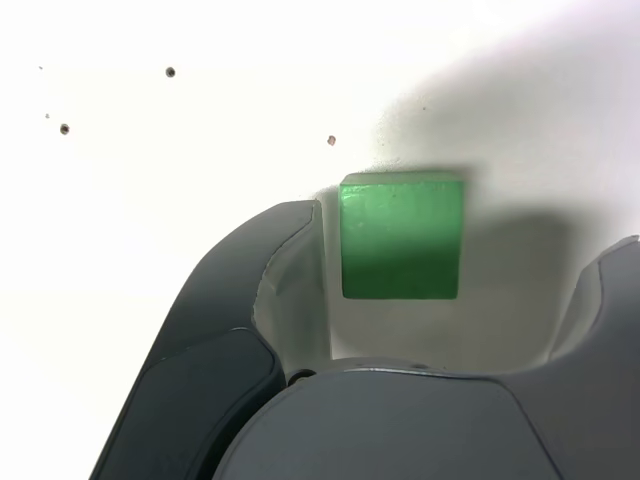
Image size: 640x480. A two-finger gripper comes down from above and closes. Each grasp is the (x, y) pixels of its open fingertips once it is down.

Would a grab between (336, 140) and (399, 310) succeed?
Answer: Yes

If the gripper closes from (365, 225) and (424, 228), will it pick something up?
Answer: No

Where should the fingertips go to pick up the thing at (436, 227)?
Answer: [[316, 227], [476, 227]]

